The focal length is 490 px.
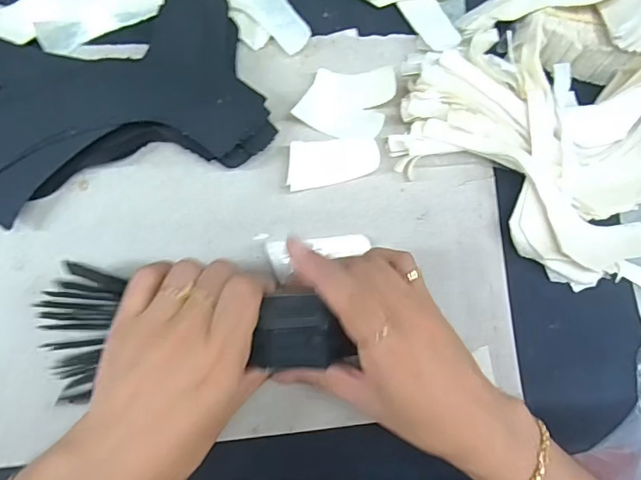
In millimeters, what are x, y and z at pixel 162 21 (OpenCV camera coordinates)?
(-101, -139, 313)

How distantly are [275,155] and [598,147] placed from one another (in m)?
0.225

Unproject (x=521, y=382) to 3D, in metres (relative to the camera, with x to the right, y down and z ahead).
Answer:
(0.138, 0.098, 0.338)

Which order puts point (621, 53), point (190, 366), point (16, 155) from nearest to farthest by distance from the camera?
point (190, 366) → point (16, 155) → point (621, 53)

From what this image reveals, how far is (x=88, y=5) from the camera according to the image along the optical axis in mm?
334

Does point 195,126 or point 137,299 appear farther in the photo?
point 195,126

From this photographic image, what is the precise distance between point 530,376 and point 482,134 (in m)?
0.170

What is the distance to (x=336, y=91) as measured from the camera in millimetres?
331

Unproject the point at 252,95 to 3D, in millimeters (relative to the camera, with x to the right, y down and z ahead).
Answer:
(-44, -94, 317)

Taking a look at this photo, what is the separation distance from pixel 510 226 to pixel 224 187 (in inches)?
7.81

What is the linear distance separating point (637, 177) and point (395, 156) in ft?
0.573

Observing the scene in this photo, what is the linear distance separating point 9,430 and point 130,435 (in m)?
0.124

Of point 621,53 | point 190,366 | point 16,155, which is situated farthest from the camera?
point 621,53

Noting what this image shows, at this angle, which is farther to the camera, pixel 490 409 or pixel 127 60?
pixel 127 60

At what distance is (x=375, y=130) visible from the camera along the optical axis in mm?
334

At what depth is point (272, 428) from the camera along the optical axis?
1.039 feet

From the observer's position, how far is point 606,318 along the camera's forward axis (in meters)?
0.353

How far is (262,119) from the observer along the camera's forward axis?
319mm

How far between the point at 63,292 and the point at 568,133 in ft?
1.114

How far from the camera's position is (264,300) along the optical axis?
24.8 centimetres

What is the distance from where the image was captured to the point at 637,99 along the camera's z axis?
33.6 cm

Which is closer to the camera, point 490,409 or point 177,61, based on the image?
point 490,409

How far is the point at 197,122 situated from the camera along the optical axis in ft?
1.004
